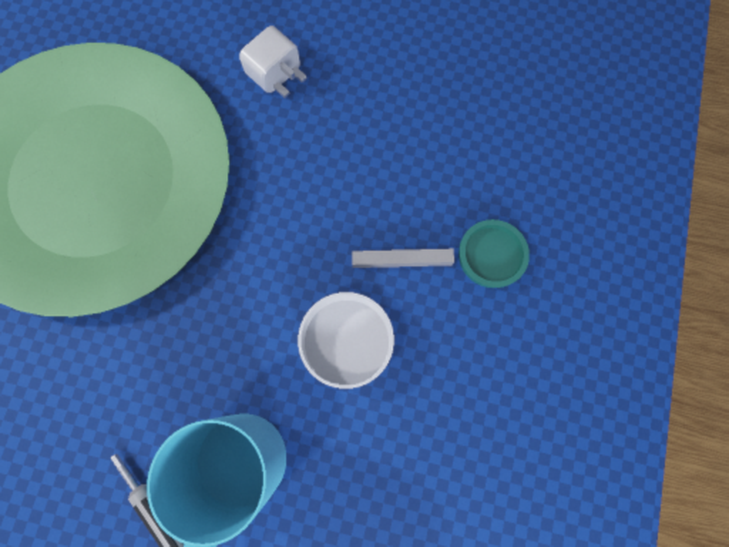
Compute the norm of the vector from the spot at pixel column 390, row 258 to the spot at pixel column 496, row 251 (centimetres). 9
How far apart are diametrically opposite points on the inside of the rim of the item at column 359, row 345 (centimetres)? 7
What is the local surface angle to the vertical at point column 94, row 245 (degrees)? 90
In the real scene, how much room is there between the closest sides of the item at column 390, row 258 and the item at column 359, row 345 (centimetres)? 3
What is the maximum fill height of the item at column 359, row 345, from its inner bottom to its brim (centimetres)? 2
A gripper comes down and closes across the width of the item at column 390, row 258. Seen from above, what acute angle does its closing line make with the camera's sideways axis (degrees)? 86
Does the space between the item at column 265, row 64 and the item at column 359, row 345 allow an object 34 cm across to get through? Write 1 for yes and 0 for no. 0
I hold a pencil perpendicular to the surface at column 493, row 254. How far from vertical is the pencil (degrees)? 0
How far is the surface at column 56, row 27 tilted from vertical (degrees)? 90
